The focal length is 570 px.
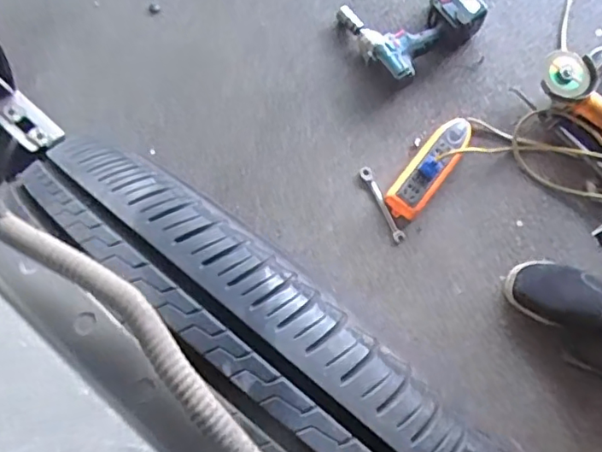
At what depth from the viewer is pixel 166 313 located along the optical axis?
1.245 ft

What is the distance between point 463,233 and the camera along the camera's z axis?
1083 millimetres

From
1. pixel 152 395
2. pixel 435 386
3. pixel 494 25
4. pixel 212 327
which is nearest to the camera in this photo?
pixel 152 395

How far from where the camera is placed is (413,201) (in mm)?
1047

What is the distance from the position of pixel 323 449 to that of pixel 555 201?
888mm

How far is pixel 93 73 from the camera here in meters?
1.19

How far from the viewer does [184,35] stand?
117.5cm

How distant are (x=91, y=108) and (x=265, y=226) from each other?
1.500ft

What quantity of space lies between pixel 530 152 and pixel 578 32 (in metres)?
0.31

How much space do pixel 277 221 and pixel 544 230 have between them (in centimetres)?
50.9

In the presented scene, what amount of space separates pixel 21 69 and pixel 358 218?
74.4cm

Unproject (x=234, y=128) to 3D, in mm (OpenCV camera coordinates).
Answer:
(-131, -193, 1123)

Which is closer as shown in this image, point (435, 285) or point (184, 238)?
point (184, 238)

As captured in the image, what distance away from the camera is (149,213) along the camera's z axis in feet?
1.37

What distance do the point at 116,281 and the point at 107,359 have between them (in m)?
0.03

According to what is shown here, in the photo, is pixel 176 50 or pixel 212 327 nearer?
pixel 212 327

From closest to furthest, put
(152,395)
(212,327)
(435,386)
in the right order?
1. (152,395)
2. (212,327)
3. (435,386)

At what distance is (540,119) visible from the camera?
3.602 feet

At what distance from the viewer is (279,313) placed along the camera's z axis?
379mm

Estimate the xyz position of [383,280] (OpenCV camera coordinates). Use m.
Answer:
(0.154, 0.100, 1.065)

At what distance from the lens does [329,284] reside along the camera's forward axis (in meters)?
1.08

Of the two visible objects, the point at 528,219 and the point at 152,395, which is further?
the point at 528,219

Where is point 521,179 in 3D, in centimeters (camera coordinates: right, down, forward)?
(43.0, -9.1, 109.8)
